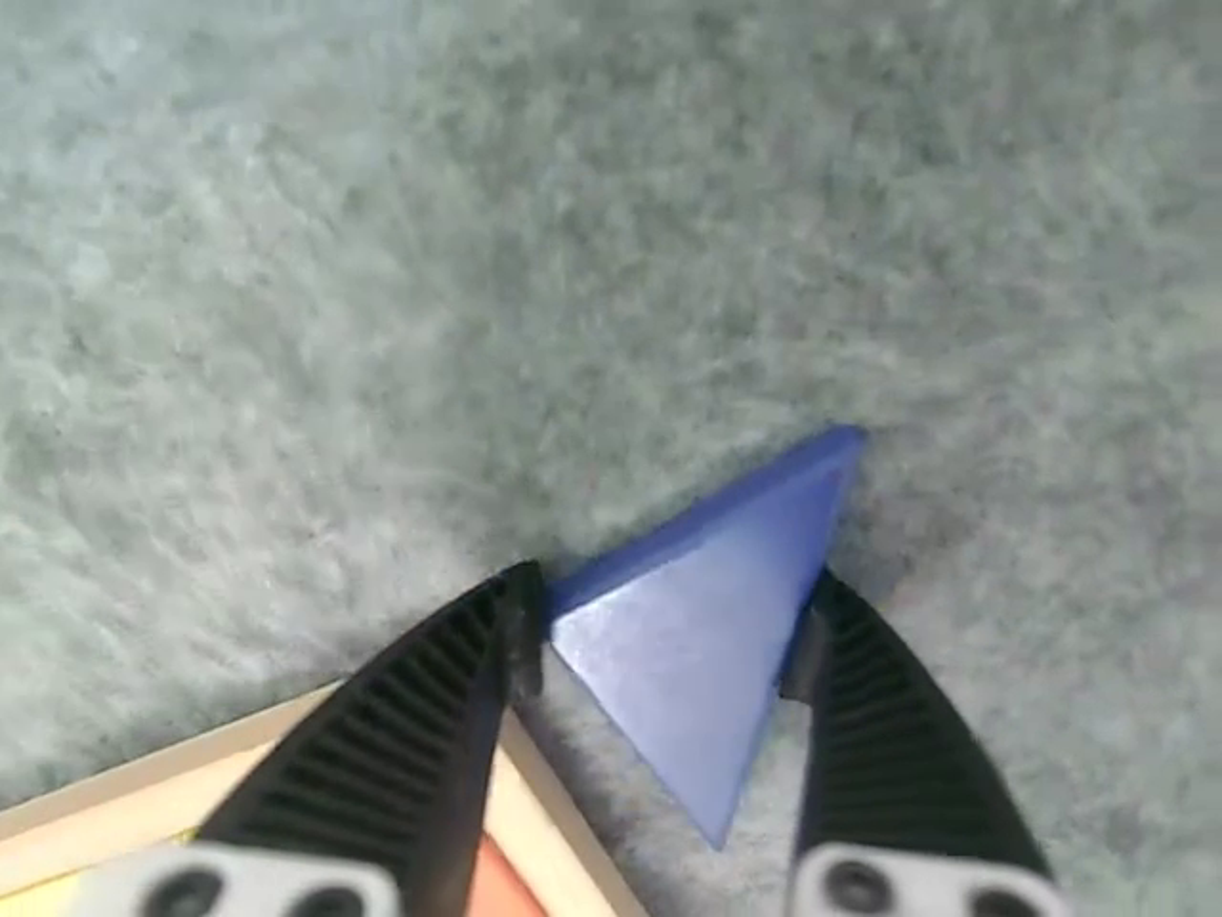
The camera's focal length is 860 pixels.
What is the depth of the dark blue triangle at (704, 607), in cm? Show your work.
Physical span ≈ 3.2 cm
Endpoints: (583, 563), (793, 640)
Span in the image = √((793 − 583)² + (640 − 563)²) = 224 px
Depth = focal length × physical span / span in the image = 860 × 3.2 / 224 = 12.3 cm
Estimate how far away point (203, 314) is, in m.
0.117
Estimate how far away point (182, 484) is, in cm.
12.9
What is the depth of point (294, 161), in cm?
10.7
